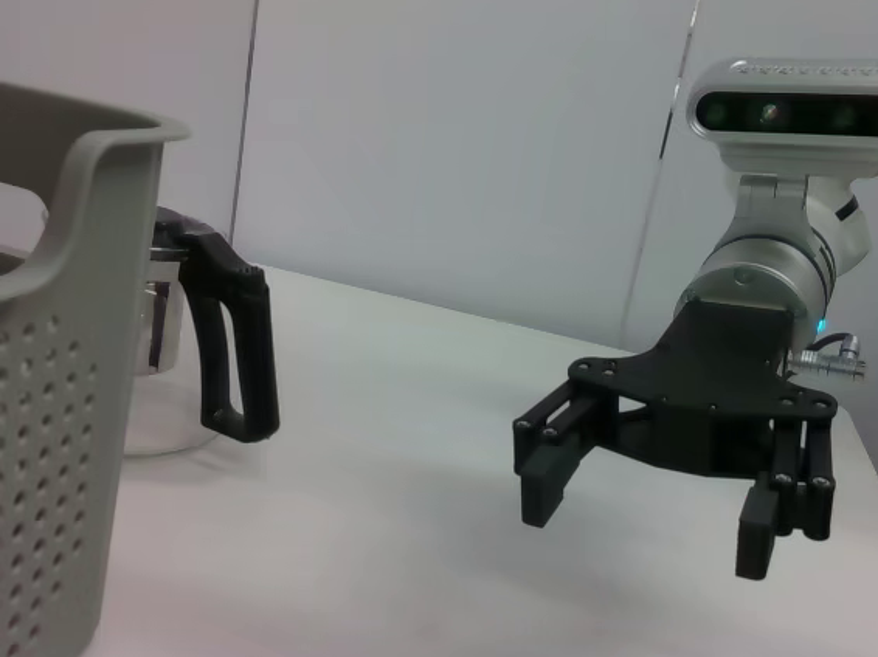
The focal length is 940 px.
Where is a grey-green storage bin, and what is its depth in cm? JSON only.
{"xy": [84, 157], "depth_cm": 25.6}
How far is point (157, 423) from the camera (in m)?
0.531
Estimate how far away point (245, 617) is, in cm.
38.8
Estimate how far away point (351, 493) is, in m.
0.505
